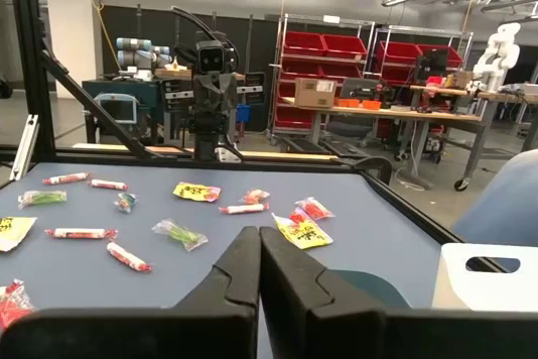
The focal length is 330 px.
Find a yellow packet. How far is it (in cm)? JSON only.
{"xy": [202, 193], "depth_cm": 60.2}
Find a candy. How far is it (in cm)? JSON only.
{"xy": [125, 257], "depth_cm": 39.1}
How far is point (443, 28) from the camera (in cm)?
452.5
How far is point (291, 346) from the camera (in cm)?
6.9
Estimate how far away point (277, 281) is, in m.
0.078
